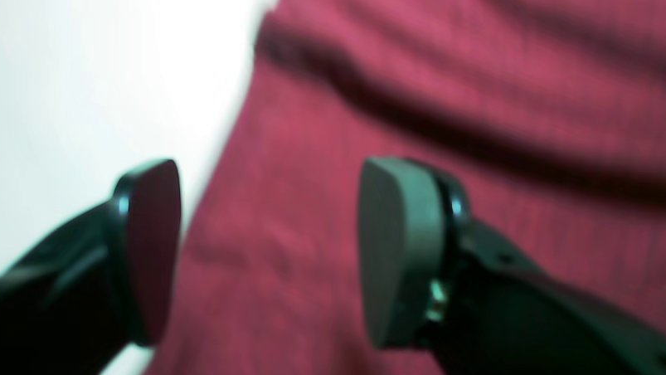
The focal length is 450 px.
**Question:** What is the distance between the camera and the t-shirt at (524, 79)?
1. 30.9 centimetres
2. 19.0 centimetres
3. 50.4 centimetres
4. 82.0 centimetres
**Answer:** 2.

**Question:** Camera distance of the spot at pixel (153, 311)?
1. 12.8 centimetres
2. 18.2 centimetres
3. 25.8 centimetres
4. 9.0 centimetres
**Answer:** 4.

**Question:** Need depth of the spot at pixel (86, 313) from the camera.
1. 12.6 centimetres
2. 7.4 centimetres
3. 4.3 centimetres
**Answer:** 2.

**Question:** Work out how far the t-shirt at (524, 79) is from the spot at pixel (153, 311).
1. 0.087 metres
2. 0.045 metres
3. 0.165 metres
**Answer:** 3.

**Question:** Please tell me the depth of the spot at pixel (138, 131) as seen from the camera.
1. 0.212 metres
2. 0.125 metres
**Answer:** 1.

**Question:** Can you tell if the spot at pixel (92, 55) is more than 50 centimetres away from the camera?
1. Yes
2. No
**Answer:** 2.

